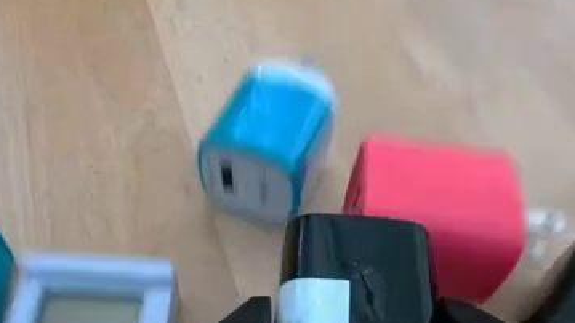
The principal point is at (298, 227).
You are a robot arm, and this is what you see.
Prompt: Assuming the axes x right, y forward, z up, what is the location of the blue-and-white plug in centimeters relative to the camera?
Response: -0.9, 12.9, 2.1

